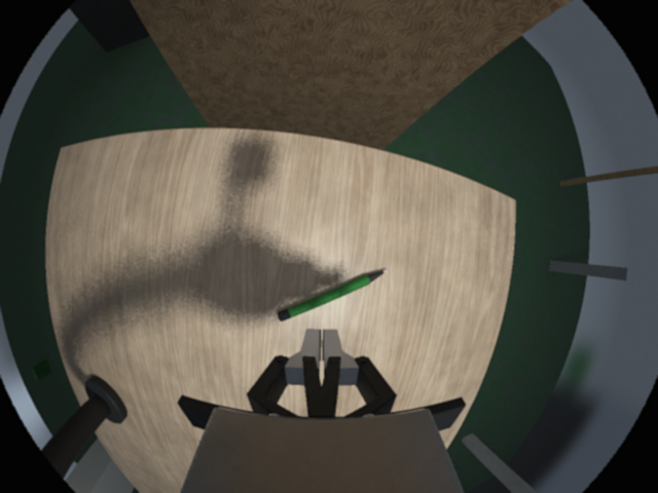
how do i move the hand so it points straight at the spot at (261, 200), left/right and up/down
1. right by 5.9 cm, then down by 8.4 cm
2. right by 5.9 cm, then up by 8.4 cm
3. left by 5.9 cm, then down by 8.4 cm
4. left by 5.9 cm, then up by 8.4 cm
4.
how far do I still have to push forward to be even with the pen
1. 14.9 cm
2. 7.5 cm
2.
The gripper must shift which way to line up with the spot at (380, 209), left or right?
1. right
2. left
1.
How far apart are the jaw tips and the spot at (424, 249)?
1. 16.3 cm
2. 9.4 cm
1.
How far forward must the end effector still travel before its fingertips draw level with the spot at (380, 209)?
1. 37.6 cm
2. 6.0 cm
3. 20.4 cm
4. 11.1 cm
4.
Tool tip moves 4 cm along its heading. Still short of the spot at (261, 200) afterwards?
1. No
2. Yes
2.
